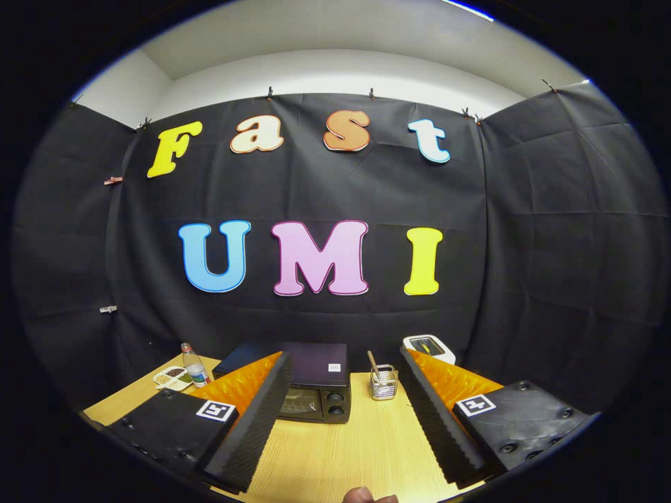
Operator: What is the depth value of the spot at x=242, y=172? Roughly is fine.
Robot: 82 cm
Operator: I want to know how far the dark toaster oven at x=315, y=392 is from the spot at x=224, y=293. Roughly is fine.
Robot: 60 cm
Operator: Check the photo: how much farther is the spot at x=365, y=121 than the dark toaster oven at x=315, y=392? Roughly is fine.
Robot: 42 cm
Operator: The spot at x=263, y=184 from the spot at x=365, y=121, distance? Roughly is fine.
Robot: 53 cm
Operator: What is the distance between the camera and the spot at x=340, y=211? Roughly is fine.
Robot: 84 cm
Operator: how far away is the spot at x=263, y=184 from the camera in this shot
Roughly is fine.
Robot: 82 cm
Operator: Looking at this photo, what's the depth of the spot at x=432, y=235? Roughly is fine.
Robot: 85 cm
Operator: Find the depth of the spot at x=224, y=293. Roughly is fine.
Robot: 82 cm
